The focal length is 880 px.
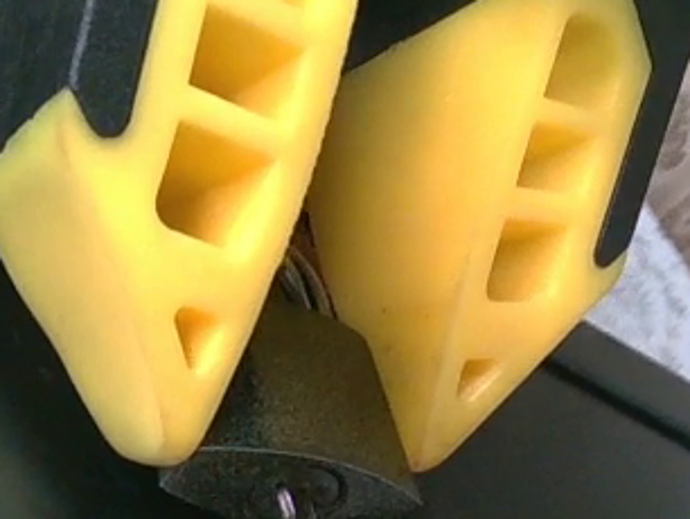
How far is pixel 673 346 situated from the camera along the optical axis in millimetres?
520

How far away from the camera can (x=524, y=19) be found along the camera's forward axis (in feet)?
0.338

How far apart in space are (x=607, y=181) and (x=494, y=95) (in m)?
0.018

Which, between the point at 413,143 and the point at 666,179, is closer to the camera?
the point at 413,143

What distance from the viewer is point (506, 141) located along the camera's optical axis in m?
0.102

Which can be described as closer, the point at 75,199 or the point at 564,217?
the point at 75,199

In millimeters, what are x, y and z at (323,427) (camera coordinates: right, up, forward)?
(-2, -18, 95)

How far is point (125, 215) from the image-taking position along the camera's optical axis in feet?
0.259

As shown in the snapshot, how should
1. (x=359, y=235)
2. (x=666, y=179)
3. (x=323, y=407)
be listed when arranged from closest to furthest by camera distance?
(x=323, y=407) → (x=359, y=235) → (x=666, y=179)

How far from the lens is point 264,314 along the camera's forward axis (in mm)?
105

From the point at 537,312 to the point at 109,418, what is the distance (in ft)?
0.172

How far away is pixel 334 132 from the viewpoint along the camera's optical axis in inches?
5.19

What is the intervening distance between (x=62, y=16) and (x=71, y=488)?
2.25 inches

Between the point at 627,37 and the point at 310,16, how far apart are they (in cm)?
4.3

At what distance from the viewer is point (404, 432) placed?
10.8cm

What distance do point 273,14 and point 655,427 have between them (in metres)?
0.123

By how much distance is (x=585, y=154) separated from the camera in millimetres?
109

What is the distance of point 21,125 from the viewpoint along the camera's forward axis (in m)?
0.084

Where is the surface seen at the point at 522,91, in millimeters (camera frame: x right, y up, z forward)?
(20, 19, 101)

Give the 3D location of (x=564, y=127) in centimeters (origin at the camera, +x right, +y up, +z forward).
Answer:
(2.6, 1.6, 10.6)

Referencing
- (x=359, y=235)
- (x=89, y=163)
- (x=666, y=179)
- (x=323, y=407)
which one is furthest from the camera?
(x=666, y=179)

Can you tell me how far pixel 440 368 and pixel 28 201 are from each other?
5.0 centimetres
